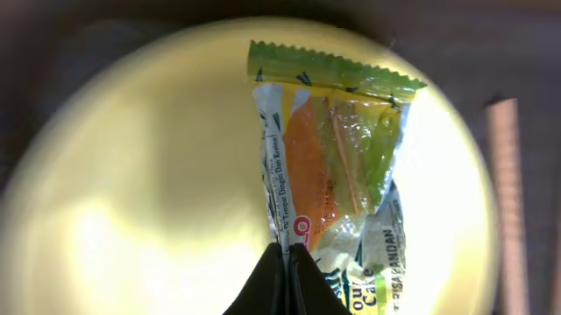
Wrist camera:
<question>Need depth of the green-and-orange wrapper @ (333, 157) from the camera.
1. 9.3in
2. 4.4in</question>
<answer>2</answer>
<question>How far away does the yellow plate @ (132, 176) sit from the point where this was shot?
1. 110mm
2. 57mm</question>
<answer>1</answer>
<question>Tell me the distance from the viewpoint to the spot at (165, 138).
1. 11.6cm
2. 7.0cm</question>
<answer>1</answer>
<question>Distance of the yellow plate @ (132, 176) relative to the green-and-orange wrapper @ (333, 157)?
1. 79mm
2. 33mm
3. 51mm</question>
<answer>1</answer>
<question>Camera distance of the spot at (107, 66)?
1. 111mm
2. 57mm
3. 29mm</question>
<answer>1</answer>
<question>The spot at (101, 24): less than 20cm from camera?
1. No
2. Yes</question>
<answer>2</answer>
